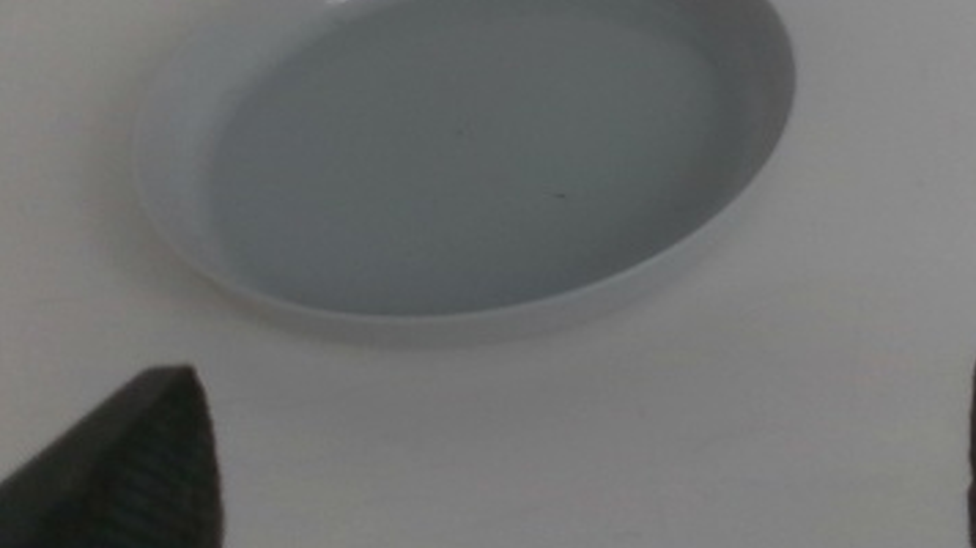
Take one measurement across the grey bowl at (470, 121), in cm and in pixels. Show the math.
True span ≈ 19.2 cm
Opposite edges: (146, 162), (794, 69)
Apparent span = √((794 − 146)² + (162 − 69)²) = 655 px
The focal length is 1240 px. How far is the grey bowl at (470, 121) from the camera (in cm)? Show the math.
Depth = focal length × true span / apparent span = 1240 × 19.2 / 655 = 36.3 cm
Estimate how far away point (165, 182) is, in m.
0.35
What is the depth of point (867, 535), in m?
0.26
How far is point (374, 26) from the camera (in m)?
0.42
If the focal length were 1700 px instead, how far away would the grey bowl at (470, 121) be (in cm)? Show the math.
Depth = focal length × true span / apparent span = 1700 × 19.2 / 655 = 49.8 cm
